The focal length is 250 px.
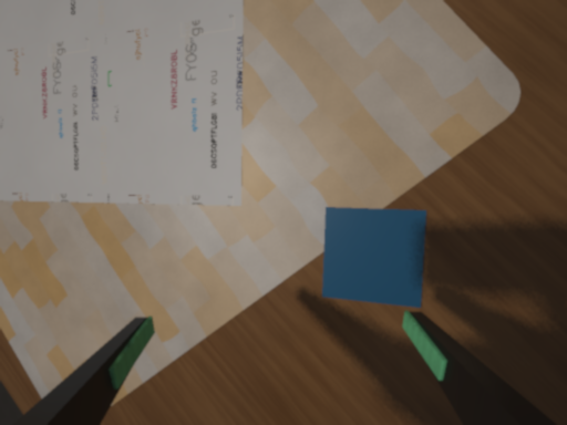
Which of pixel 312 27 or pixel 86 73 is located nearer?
pixel 312 27

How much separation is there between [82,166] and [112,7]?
0.381 feet

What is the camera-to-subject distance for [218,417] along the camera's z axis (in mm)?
172

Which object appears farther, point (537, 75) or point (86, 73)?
point (86, 73)

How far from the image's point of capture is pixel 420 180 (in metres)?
0.14

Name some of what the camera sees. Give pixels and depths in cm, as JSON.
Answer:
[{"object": "tile", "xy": [374, 255], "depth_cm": 14.2}]

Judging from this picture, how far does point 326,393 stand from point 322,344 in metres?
0.03

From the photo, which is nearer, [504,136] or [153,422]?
[504,136]

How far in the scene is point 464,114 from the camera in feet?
0.43

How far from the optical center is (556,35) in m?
0.12

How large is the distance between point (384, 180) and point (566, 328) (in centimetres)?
11.6

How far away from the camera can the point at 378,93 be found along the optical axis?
0.461ft

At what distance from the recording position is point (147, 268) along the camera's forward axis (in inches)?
7.05

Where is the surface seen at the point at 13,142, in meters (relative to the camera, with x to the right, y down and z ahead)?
(-0.220, -0.057, 0.202)

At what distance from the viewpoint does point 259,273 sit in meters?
0.16

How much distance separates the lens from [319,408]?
0.512ft

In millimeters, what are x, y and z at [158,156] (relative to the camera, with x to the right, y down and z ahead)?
(-87, -39, 173)

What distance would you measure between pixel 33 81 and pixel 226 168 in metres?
0.18
